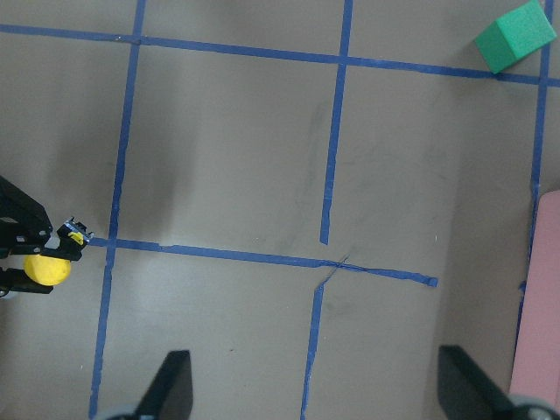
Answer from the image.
Query: How far does the camera sit from the yellow cap at (45, 270)?
Result: Around 359mm.
Query: Before grasping the yellow cap at (45, 270), does the gripper need to go left? (Y/N)
Result: Y
